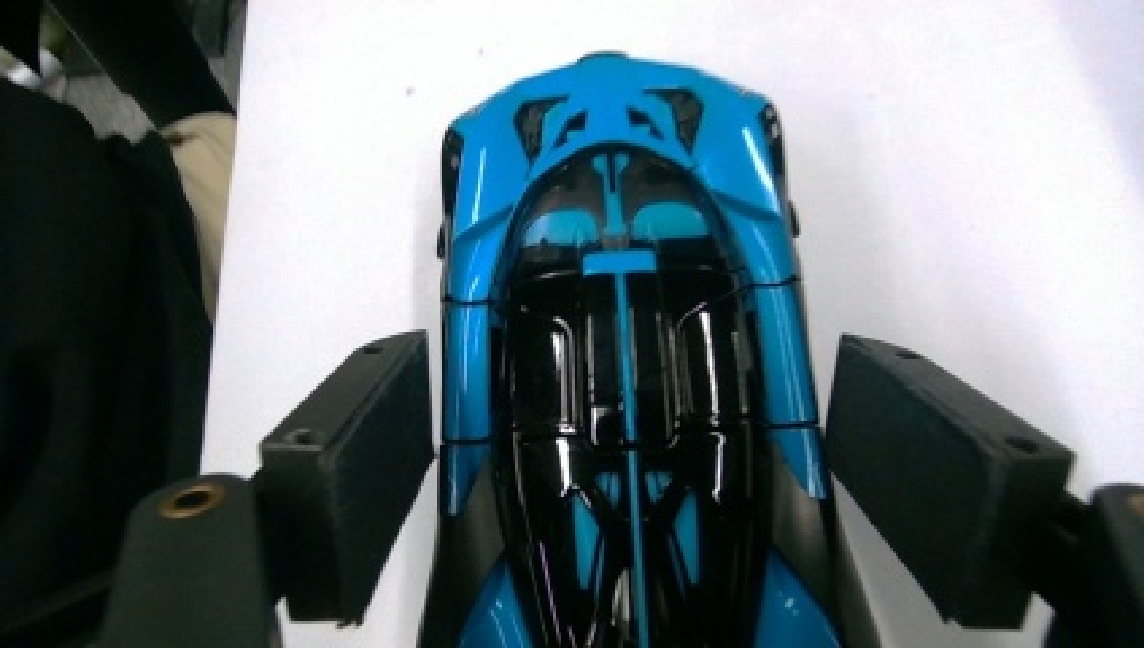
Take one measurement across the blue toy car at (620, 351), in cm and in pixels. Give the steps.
Real span ≈ 5.3 cm
Opposite edges: (443, 351), (805, 351)
Apparent span = 805 − 443 = 362 px
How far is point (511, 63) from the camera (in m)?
0.153
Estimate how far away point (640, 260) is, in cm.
8.0
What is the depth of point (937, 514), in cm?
6.8
